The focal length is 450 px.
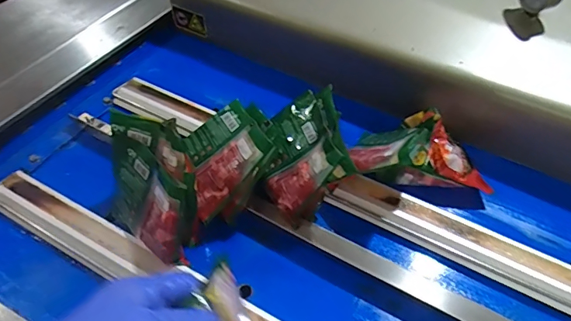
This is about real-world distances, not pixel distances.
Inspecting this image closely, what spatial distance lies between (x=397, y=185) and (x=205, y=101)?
1.164ft

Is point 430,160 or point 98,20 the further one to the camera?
point 98,20

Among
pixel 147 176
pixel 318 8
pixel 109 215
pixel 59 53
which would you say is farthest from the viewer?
pixel 318 8

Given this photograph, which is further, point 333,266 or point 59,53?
point 59,53

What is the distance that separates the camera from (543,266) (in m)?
0.52

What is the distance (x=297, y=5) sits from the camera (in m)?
0.85

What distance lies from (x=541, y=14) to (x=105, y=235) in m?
0.66

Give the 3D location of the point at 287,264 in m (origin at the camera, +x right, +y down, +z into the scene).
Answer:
(0.002, 0.123, 0.531)

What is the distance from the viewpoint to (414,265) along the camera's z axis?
0.54 meters

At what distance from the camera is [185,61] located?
81.4cm

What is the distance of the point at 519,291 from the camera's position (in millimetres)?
518

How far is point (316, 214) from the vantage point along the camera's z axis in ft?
1.85

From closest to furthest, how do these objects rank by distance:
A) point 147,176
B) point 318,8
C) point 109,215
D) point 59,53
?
point 147,176 → point 109,215 → point 59,53 → point 318,8

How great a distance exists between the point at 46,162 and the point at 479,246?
1.910 ft

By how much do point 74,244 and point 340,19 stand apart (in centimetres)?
61.7

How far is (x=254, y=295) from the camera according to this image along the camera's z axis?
516mm

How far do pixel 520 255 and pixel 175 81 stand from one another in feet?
1.91

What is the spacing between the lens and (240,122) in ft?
1.83

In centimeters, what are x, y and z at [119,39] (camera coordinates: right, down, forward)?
(-27.6, -20.2, 74.4)

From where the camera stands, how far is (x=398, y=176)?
59.7cm

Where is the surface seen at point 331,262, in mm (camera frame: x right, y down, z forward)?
(57, 127, 556)

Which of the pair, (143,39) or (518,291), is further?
(143,39)
